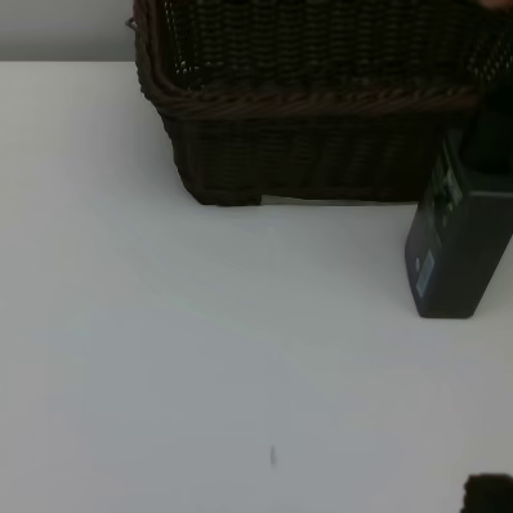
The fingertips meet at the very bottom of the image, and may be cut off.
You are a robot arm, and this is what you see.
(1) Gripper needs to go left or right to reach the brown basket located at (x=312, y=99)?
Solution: Right.
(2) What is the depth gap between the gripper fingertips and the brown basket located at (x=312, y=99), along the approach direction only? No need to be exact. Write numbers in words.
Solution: Thirty-seven centimetres.
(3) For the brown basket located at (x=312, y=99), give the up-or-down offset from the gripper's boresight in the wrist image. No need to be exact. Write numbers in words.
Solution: Up one centimetre.
